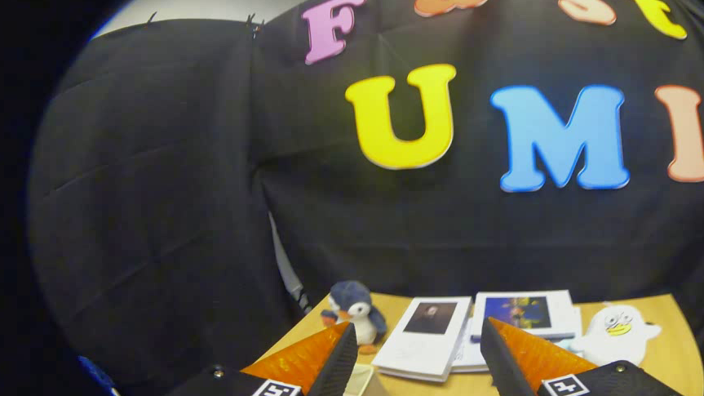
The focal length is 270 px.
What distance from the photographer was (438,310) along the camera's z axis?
57.2cm

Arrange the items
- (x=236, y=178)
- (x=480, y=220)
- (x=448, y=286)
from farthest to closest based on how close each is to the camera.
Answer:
1. (x=236, y=178)
2. (x=448, y=286)
3. (x=480, y=220)

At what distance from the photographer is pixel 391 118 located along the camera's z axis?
0.79 meters

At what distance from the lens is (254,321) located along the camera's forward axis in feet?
3.44

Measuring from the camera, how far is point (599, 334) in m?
0.26

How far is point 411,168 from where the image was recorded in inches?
30.40

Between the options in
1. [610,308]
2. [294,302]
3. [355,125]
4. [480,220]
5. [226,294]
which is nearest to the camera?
[610,308]

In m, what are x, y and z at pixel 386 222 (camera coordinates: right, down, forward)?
(0.110, 0.091, 0.860)

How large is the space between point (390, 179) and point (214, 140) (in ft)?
2.46

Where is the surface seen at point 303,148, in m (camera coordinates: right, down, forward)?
(-0.195, -0.220, 1.015)

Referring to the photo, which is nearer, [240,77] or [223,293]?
[223,293]

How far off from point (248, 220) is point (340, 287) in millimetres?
715

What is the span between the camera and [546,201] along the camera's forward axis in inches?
22.00

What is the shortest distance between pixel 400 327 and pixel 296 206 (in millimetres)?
700

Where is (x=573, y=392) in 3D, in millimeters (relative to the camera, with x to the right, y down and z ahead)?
(64, 71, 39)

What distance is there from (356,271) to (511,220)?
599 mm

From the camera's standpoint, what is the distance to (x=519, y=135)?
0.57 metres

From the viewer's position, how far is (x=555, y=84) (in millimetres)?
485

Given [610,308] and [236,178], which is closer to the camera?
[610,308]

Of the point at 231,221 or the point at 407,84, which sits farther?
the point at 231,221

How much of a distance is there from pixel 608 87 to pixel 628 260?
0.56m

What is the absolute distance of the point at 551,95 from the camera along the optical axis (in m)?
0.50

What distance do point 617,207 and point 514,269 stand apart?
37.0 cm
